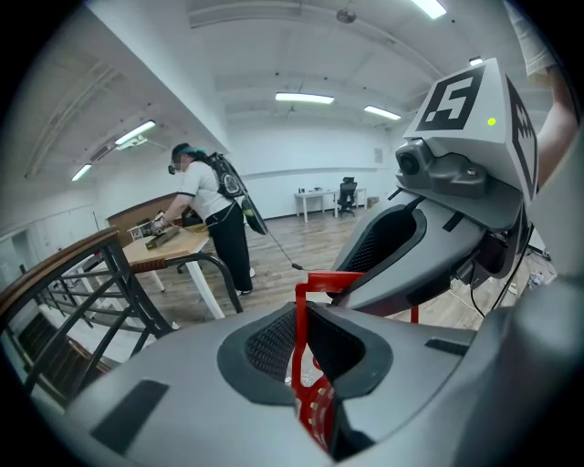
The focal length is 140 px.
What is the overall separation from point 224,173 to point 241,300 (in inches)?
47.08

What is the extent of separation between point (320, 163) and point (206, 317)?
14.749ft

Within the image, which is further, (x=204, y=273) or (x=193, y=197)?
(x=204, y=273)

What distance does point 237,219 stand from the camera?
44.31 inches

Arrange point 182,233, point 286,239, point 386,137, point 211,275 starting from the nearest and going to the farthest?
point 182,233, point 211,275, point 286,239, point 386,137

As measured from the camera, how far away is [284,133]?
3.443 metres

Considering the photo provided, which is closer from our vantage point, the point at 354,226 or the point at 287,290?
the point at 287,290

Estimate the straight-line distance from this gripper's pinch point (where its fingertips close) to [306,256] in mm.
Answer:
1918

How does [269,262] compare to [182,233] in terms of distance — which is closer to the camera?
[182,233]

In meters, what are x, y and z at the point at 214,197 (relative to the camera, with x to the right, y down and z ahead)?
(-0.646, -0.284, 0.964)

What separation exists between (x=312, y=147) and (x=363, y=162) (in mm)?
1956

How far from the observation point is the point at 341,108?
3.041m

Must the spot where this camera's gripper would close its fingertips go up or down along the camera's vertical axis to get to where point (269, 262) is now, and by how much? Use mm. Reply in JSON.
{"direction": "down", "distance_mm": 353}

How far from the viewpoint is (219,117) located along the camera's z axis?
86.27 inches

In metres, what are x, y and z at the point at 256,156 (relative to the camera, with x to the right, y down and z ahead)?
(-1.159, -2.182, 3.511)

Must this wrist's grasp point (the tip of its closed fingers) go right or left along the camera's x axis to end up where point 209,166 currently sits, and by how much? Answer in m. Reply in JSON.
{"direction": "left", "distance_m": 0.703}

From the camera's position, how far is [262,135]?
332.3cm

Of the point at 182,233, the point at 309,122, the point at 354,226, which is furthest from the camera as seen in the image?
the point at 309,122

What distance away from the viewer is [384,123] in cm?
363.8

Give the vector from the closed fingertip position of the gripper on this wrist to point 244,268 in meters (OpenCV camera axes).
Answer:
(-0.526, 0.280, 1.149)

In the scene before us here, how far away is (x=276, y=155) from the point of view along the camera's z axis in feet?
11.948

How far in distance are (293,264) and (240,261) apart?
2.532 feet

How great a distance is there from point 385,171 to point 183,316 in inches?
263.92

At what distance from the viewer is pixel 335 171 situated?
4.271m

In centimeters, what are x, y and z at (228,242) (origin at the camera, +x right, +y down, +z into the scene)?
(-58.9, 6.9, 110.1)

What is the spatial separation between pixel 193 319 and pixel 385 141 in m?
6.878

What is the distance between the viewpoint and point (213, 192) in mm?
954
